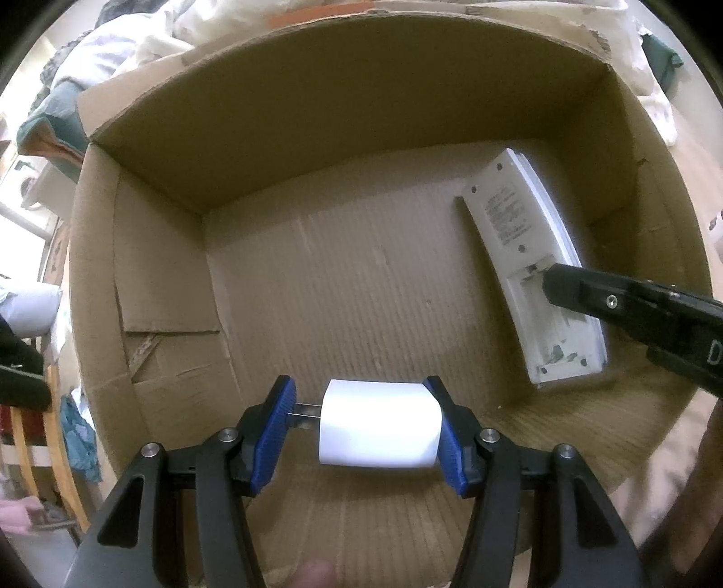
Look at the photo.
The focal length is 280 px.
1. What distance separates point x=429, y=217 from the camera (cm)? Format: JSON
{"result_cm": 15.7}
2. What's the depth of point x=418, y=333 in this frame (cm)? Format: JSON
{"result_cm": 15.2}
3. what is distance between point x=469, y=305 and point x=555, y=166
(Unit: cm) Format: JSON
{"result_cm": 13.5}
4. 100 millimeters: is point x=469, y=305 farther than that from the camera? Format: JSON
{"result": true}
